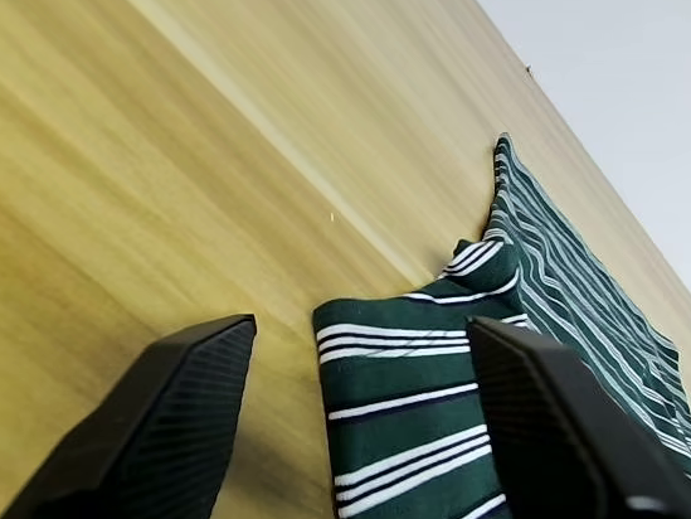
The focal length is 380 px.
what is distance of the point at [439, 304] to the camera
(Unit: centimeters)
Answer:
16.2 centimeters
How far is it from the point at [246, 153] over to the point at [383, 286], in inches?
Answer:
2.8 inches
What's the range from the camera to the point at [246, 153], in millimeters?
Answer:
137 millimeters
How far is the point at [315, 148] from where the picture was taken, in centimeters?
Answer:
16.7 centimeters
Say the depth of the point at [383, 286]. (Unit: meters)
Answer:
0.151 meters
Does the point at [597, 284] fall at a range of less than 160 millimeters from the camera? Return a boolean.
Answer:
false
